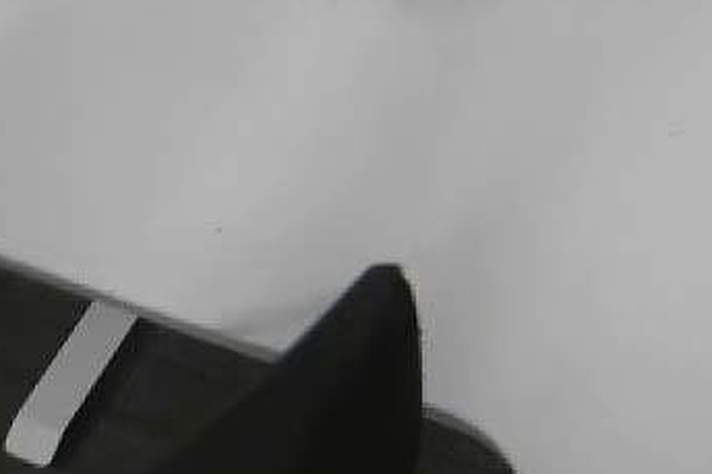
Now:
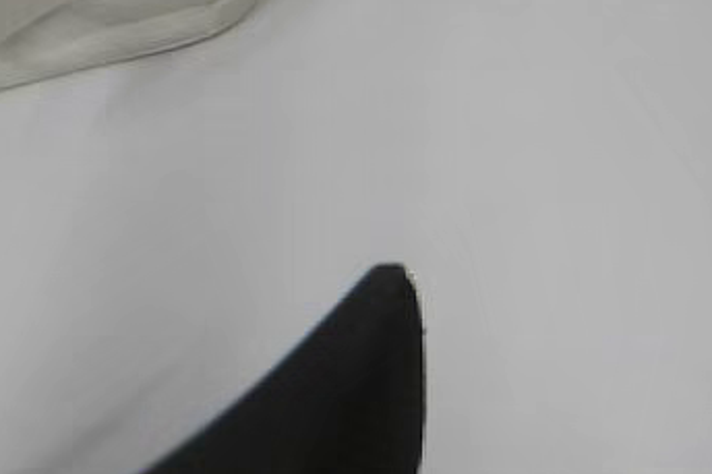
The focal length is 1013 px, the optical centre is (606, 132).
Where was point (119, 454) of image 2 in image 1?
hidden
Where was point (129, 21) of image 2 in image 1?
out of view
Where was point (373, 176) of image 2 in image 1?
[631, 116]
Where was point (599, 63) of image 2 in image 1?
out of view
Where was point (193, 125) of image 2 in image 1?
[476, 29]
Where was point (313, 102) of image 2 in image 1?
[589, 31]
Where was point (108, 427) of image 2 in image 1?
hidden
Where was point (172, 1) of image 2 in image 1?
out of view
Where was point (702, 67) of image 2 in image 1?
out of view
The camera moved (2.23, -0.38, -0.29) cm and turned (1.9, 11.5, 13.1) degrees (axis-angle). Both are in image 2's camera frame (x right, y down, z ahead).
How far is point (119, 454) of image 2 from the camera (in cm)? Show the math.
Match in image 1: hidden, so can't triangulate
Estimated depth ≈ 36.8 cm
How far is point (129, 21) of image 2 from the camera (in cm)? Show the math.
Match in image 1: out of view, so can't triangulate
Estimated depth ≈ 43.7 cm
